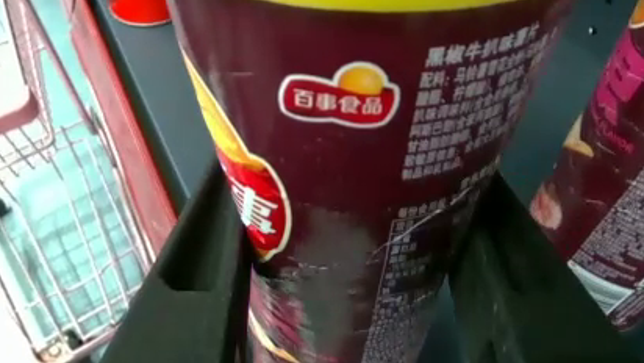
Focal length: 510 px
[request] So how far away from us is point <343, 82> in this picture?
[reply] The scene depth at point <343, 82> is 0.056 m.
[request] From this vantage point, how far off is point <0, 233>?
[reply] Measured from the camera, point <0, 233> is 1.309 m away.
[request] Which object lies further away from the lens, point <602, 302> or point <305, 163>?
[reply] Of point <602, 302> and point <305, 163>, the more remote from the camera is point <602, 302>.
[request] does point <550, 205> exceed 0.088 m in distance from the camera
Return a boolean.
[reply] true
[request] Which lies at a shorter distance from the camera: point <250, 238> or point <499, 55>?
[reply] Checking point <250, 238> against point <499, 55>, the one with less depth is point <499, 55>.
